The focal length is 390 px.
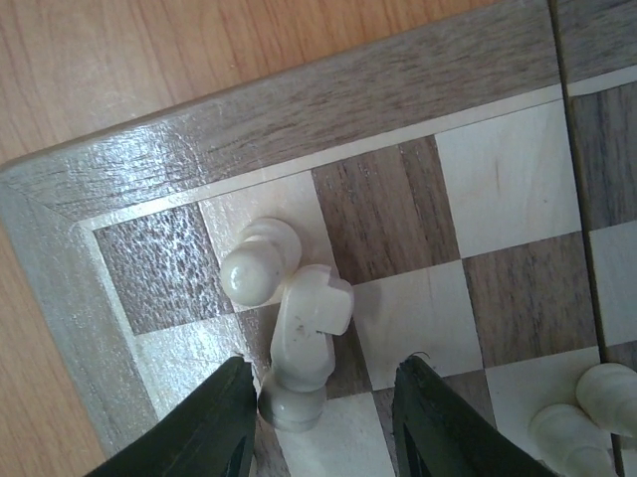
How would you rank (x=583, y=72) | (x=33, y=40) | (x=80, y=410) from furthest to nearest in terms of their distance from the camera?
(x=80, y=410) → (x=33, y=40) → (x=583, y=72)

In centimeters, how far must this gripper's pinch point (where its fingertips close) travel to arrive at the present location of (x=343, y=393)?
1.4

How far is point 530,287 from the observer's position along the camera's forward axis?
0.311 ft

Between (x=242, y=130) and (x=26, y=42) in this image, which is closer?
(x=242, y=130)

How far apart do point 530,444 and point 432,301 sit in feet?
0.163

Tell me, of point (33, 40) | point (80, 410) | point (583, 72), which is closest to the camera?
point (583, 72)

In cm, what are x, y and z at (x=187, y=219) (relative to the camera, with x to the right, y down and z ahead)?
(-3.3, -0.5, 9.8)

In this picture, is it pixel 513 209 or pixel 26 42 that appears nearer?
pixel 513 209

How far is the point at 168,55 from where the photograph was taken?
11.3cm

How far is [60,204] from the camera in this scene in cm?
10.1

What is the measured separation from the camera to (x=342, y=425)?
10.8 centimetres

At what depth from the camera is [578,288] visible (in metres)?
0.094

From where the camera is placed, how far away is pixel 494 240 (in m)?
0.093

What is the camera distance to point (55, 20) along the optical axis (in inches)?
4.47

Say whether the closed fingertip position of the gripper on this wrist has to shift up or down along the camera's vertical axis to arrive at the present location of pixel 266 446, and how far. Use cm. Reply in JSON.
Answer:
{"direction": "down", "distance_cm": 2.6}

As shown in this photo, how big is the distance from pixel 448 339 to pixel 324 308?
0.036 metres

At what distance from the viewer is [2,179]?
0.330 feet

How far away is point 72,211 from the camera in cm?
10.1

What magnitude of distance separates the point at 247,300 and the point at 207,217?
33mm

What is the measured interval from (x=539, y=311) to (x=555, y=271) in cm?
1.1

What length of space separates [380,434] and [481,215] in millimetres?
66

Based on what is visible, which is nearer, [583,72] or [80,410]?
[583,72]

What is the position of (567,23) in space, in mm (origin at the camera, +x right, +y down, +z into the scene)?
(53, -46, 82)

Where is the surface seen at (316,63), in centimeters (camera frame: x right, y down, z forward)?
(-0.1, -4.0, 8.8)

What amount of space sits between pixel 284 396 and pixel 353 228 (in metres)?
0.042

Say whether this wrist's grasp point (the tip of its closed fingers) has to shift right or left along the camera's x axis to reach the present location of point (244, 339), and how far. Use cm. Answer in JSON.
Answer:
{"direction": "left", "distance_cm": 2.1}

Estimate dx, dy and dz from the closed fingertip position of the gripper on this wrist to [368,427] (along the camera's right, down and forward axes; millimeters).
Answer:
(13, 19, 12)
